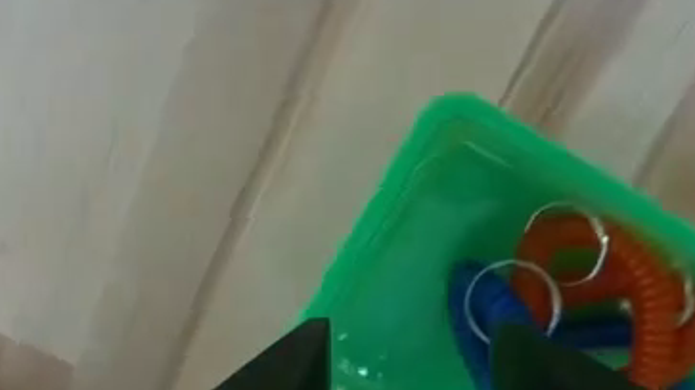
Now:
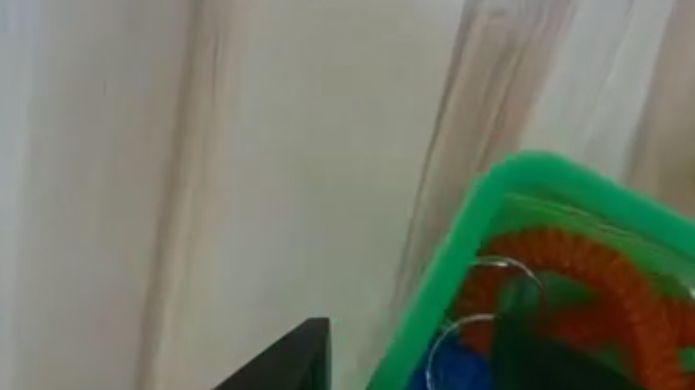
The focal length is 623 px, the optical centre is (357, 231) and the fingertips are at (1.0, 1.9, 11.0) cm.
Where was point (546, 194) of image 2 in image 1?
[561, 184]
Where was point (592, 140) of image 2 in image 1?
[619, 141]
